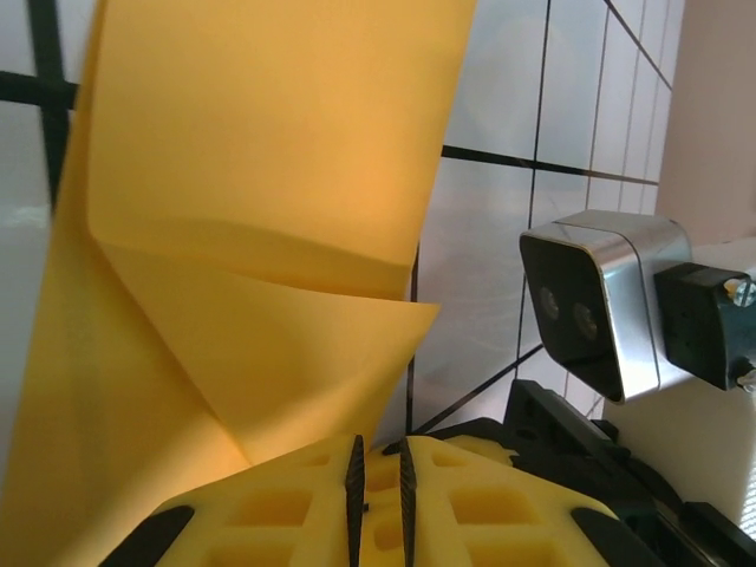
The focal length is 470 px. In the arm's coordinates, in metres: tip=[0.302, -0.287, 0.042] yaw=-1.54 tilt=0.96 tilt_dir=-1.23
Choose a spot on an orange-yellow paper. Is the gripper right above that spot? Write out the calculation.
Orange-yellow paper: pixel (225, 327)
Going straight down, the gripper lands at: (276, 412)
Offset right in the image ≈ -0.013 m
Offset up in the image ≈ 0.024 m
Image right, in the arm's axes = (cos(yaw), sin(yaw)) = (cos(-1.54), sin(-1.54)) = (0.031, -1.000)
Image up, in the arm's axes = (-sin(yaw), cos(yaw)) = (1.000, 0.031)
Move = offset right * image right + offset up * image up = -0.013 * (0.031, -1.000) + 0.024 * (1.000, 0.031) = (0.024, 0.014) m
Target = tip + move = (0.302, -0.287) + (0.024, 0.014) = (0.326, -0.273) m
Length of the move = sqrt(0.024^2 + 0.014^2) = 0.028 m
Lined up (within 0.02 m)? 0.028 >= 0.02, so no
